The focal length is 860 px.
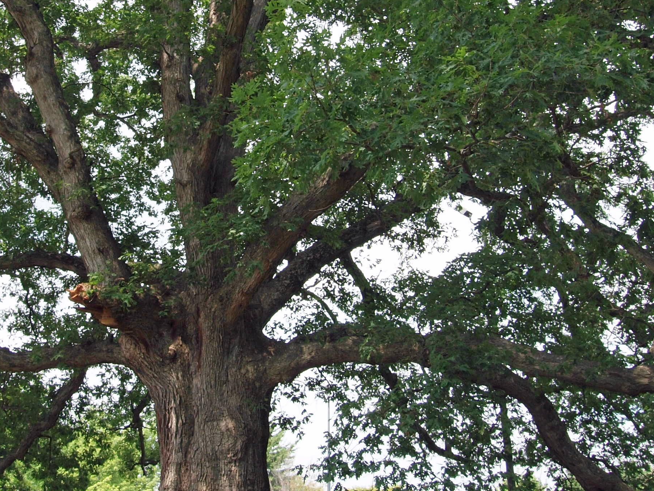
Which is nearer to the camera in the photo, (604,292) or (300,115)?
(300,115)

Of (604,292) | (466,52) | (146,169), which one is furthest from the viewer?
(146,169)

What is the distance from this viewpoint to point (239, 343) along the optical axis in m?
11.5

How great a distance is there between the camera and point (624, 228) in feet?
35.9

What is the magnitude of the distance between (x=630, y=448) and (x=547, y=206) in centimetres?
390

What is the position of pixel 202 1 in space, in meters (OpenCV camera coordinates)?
(-1.81, -3.58, 12.25)

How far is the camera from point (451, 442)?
11.5 metres

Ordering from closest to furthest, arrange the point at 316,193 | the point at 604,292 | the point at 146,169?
the point at 316,193 → the point at 604,292 → the point at 146,169

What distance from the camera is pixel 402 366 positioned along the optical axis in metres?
11.7

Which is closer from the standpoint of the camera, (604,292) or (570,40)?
(570,40)

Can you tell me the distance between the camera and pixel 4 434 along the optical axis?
1440 cm

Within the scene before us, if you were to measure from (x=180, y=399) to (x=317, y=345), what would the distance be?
6.18 feet

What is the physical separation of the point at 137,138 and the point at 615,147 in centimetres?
800

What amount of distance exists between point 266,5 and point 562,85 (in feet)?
12.7

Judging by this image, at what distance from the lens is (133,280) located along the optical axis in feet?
34.7

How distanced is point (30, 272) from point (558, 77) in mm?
10737

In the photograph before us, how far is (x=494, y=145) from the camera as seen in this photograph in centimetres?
722

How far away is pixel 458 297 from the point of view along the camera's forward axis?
35.1ft

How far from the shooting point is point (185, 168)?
1195 centimetres

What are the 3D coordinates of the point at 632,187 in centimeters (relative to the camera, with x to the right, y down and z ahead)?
(381, -78, 1153)

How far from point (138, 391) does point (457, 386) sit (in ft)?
22.8

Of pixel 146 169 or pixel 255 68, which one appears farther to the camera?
pixel 146 169

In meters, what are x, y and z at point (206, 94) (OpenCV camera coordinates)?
(-1.75, -2.19, 12.30)
